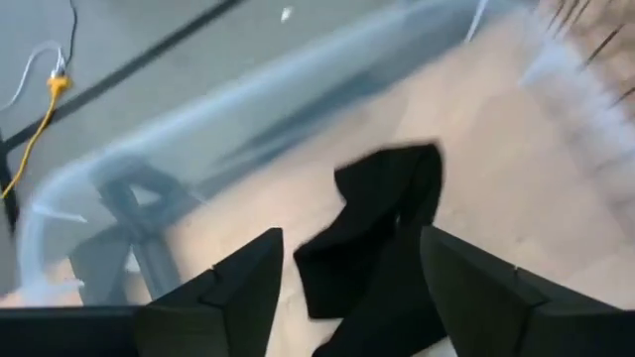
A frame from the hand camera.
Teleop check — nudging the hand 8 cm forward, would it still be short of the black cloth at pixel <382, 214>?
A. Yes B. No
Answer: A
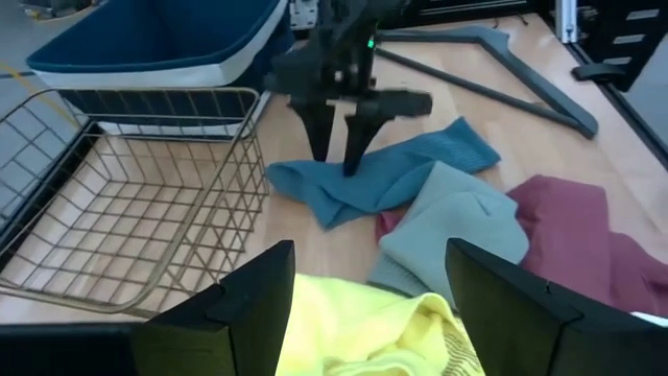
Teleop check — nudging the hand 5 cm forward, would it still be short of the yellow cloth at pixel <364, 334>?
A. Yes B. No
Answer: A
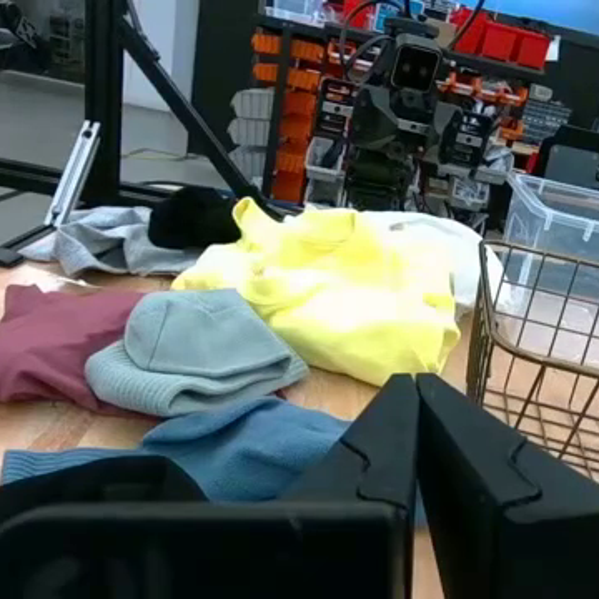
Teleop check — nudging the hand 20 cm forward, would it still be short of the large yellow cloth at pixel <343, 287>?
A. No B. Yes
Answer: B
